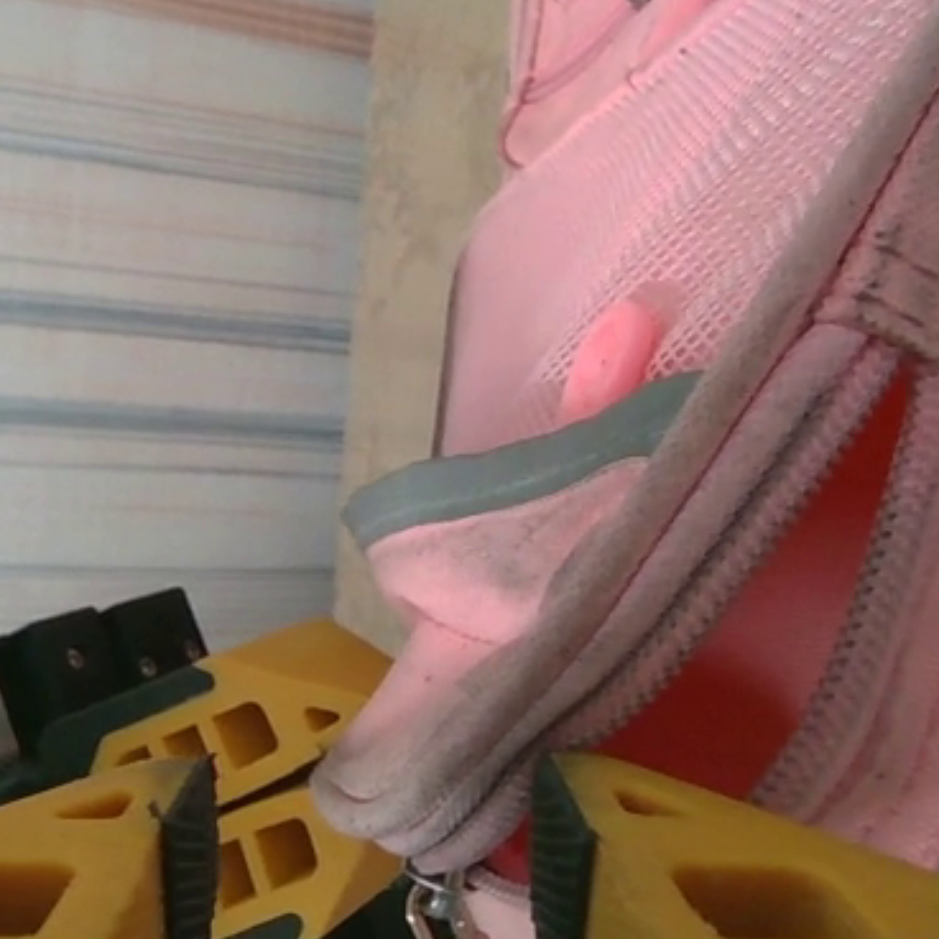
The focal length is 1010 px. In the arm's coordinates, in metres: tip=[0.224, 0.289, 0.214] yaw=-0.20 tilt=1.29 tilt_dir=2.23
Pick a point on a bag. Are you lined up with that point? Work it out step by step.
Bag: pixel (881, 646)
Where the gripper would land if it went straight down: (847, 775)
Error right in the image ≈ 0.010 m
Error up in the image ≈ 0.014 m
Image right, in the arm's axes = (cos(yaw), sin(yaw)) = (cos(-0.20), sin(-0.20)) = (0.980, -0.199)
Image up, in the arm's axes = (-sin(yaw), cos(yaw)) = (0.199, 0.980)
Move = error right × image right + error up × image up = 0.010 × (0.980, -0.199) + 0.014 × (0.199, 0.980) = (0.013, 0.012) m
Goal = tip + move = (0.224, 0.289) + (0.013, 0.012) = (0.237, 0.301) m
Distance to move = √(0.013² + 0.012²) = 0.018 m
Lined up (within 0.02 m)? 0.018 < 0.02, so yes
